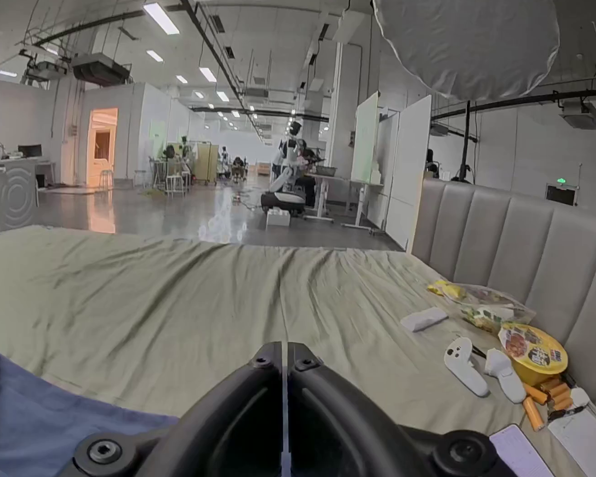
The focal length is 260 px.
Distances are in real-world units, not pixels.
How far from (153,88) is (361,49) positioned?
549.4cm

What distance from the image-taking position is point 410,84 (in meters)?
5.601

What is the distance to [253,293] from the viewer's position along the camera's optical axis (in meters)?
0.631

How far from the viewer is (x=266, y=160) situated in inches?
264.02

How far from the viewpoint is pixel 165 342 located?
1.320 feet

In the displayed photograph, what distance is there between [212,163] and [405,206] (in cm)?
528.1

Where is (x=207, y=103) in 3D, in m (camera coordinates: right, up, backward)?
(-2.603, 3.959, -6.594)

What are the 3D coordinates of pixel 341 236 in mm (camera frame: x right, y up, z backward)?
(564, 23, -3305)

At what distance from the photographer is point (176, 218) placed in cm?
343.7

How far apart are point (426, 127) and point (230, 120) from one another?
5697 millimetres

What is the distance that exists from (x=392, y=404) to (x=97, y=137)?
26.770ft

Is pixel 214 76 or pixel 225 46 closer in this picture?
pixel 225 46

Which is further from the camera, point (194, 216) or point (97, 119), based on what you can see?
point (97, 119)

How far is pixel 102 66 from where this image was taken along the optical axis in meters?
4.035

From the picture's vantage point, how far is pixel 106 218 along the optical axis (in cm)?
302.4

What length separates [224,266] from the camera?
0.772 metres

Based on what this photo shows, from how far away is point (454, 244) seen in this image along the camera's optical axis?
80.2cm

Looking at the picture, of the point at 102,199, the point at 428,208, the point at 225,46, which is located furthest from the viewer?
the point at 225,46

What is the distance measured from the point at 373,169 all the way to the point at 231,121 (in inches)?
184.71

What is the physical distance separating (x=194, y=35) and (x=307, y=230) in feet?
18.944

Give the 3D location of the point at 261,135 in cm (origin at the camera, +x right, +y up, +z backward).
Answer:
(-96.5, 277.5, -657.4)

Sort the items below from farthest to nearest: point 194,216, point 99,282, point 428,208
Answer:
point 194,216
point 428,208
point 99,282

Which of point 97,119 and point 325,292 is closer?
point 325,292
